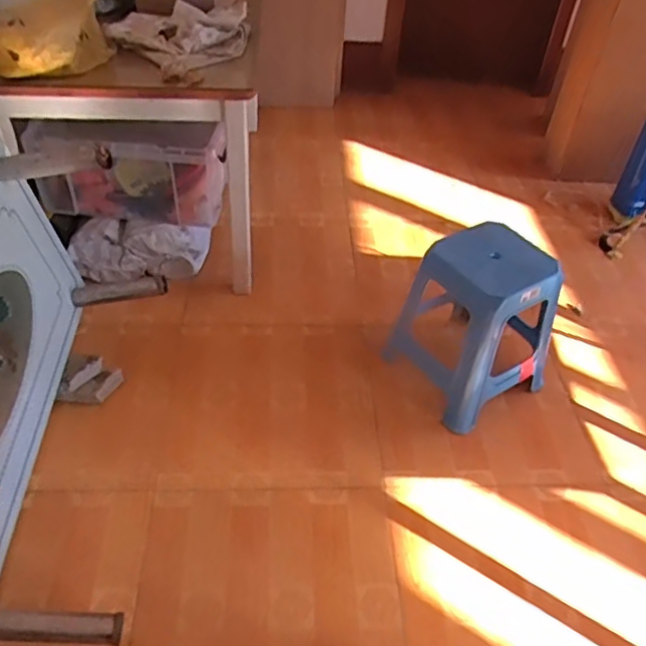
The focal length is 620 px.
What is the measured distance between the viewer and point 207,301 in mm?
1978

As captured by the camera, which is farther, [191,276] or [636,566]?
[191,276]

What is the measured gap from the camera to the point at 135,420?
5.577 ft

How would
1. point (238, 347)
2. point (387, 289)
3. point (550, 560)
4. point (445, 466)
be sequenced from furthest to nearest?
point (387, 289) → point (238, 347) → point (445, 466) → point (550, 560)

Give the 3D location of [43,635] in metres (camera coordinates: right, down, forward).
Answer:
(-0.559, 0.624, 1.247)

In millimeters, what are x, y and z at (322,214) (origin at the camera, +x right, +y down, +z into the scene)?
(-2, -412, 2322)

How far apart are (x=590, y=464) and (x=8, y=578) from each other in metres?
1.457

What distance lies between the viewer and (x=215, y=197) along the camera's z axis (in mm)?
1990

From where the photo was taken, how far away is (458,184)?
96.55 inches

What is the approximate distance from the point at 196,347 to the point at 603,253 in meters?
1.538

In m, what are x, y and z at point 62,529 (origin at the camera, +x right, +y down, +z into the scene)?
(-0.612, 0.484, 1.458)

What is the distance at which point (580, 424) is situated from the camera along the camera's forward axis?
1.784 meters

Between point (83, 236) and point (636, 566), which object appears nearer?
point (636, 566)

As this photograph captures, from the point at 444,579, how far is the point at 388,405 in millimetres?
479

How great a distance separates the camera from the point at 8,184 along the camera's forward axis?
1.451 meters

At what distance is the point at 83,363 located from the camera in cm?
166.8

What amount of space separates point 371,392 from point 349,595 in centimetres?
56.3

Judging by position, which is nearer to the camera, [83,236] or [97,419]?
[97,419]

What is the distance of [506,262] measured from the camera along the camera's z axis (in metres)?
1.566

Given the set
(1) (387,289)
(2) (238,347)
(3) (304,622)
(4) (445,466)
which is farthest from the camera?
(1) (387,289)

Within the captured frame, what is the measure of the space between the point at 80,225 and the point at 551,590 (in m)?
1.712

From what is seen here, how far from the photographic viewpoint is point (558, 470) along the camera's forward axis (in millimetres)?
1672

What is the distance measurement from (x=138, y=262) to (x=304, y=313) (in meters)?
0.566
